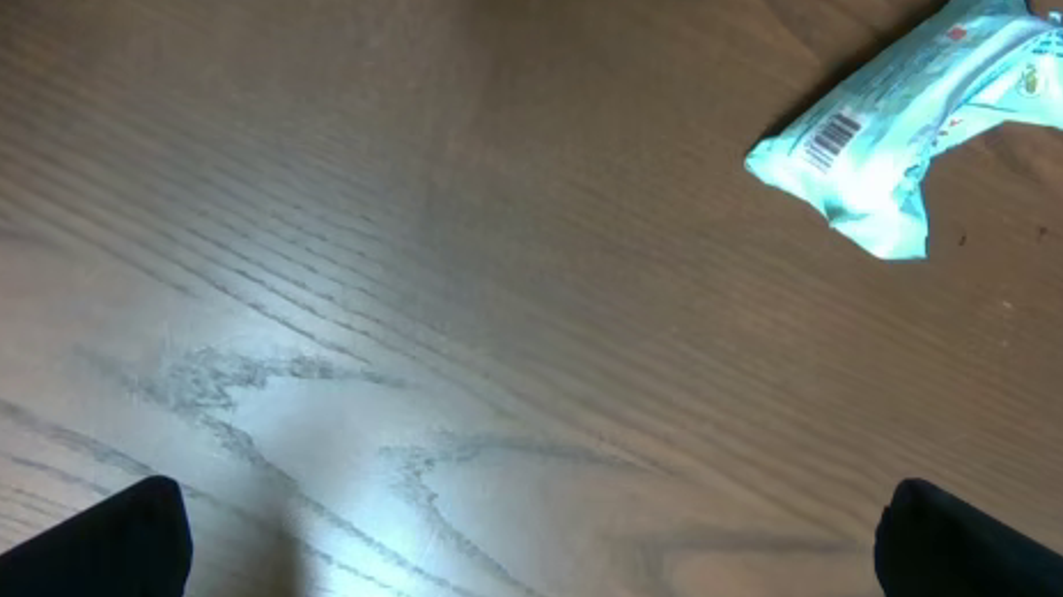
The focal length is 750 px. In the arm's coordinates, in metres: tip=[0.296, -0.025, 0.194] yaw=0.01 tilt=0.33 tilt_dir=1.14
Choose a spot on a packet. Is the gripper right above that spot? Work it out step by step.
Packet: at (981, 70)
Spot straight below the gripper: (453, 260)
Gap right in the picture ≈ 0.184 m
Gap up in the picture ≈ 0.075 m
Picture right, in the arm's axes = (cos(yaw), sin(yaw)) = (cos(0.01), sin(0.01)) = (1.000, 0.010)
Picture up, in the arm's axes = (-sin(yaw), cos(yaw)) = (-0.010, 1.000)
Move = gap right × picture right + gap up × picture up = 0.184 × (1.000, 0.010) + 0.075 × (-0.010, 1.000) = (0.183, 0.077) m
Goal = tip + move = (0.296, -0.025) + (0.183, 0.077) = (0.479, 0.052) m
Length of the move = √(0.183² + 0.077²) = 0.199 m
Lined up (within 0.02 m)? 0.199 ≥ 0.02, so no
